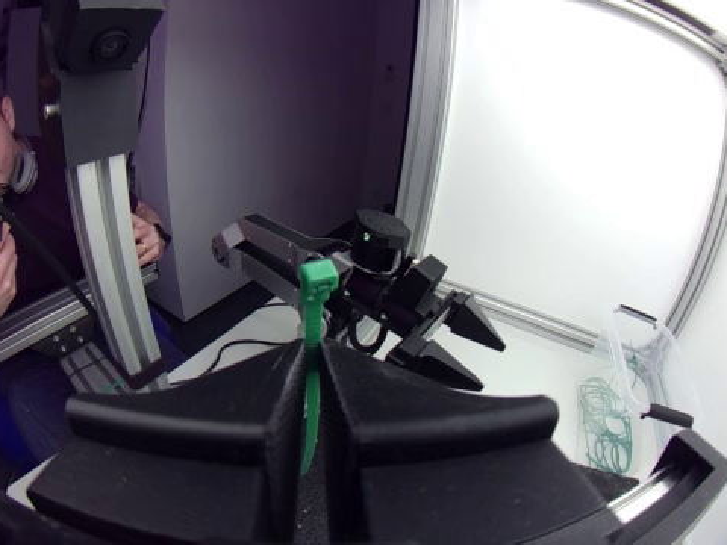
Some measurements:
how far between the point at (159, 279) and the point at (96, 138)
1. 1.68 m
2. 0.86 m
3. 3.29 m
1. 1.68 m

how far between the point at (299, 11) and the point at (173, 211)
1. 1.28 m
2. 2.04 m
1. 1.28 m

how far between the point at (170, 324) and the point at (541, 300)
1. 1.64 m
2. 0.90 m
3. 2.99 m
1. 1.64 m

Which of these two is further from the camera: the point at (541, 300), the point at (96, 138)?
1. the point at (541, 300)
2. the point at (96, 138)
1. the point at (541, 300)

Tell me the distance from the viewpoint to the point at (299, 11).
1. 0.37 m
2. 0.74 m
3. 1.46 m
3. 1.46 m

For the point at (170, 324) and the point at (173, 211), whose distance to the camera is larger?
1. the point at (173, 211)
2. the point at (170, 324)
2. the point at (170, 324)

Can you tell how far the point at (200, 305) is from the camera?
1. 3.41 m
2. 0.81 m
3. 0.40 m
4. 1.66 m
4. 1.66 m

